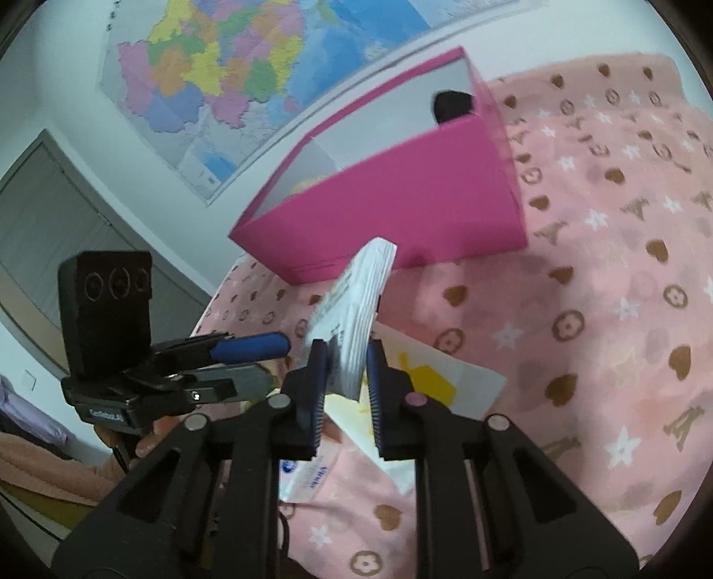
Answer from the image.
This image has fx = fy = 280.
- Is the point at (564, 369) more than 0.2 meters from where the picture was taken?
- no
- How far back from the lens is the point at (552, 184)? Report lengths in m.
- 0.174 meters
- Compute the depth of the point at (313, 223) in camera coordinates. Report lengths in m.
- 0.226 meters
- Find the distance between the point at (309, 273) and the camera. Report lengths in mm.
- 308 millimeters
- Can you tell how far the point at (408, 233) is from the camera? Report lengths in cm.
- 19.8 centimeters
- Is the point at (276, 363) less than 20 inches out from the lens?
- yes
